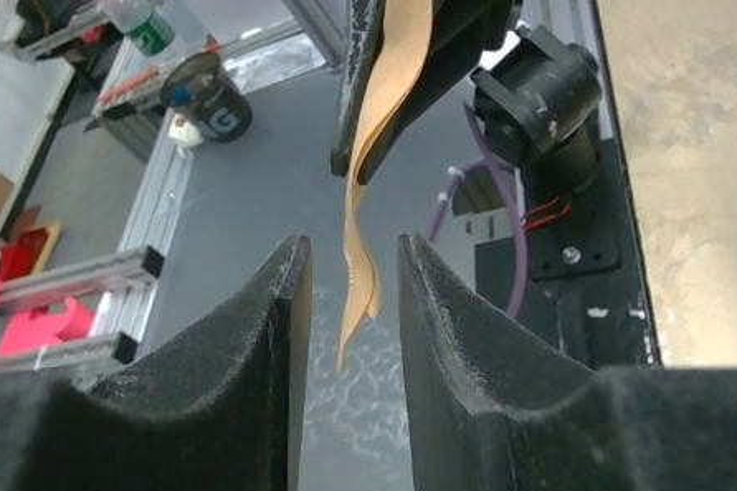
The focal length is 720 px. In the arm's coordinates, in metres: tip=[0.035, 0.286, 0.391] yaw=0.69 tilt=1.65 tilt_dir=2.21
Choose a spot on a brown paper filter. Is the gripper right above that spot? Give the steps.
Brown paper filter: pixel (407, 25)
Spot straight below the gripper: below the picture
Error right in the picture: about 0.012 m
Error up in the picture: about 0.081 m
Picture right, in the arm's axes = (cos(yaw), sin(yaw)) = (cos(0.69), sin(0.69)) = (0.771, 0.637)
Picture up, in the arm's axes = (-sin(yaw), cos(yaw)) = (-0.637, 0.771)
Move = error right * picture right + error up * picture up = 0.012 * (0.771, 0.637) + 0.081 * (-0.637, 0.771) = (-0.042, 0.070) m
New position = tip + move = (0.035, 0.286) + (-0.042, 0.070) = (-0.007, 0.356) m
Length of the move = sqrt((-0.042)^2 + 0.070^2) = 0.082 m
Lined up (within 0.02 m)? 0.082 >= 0.02, so no
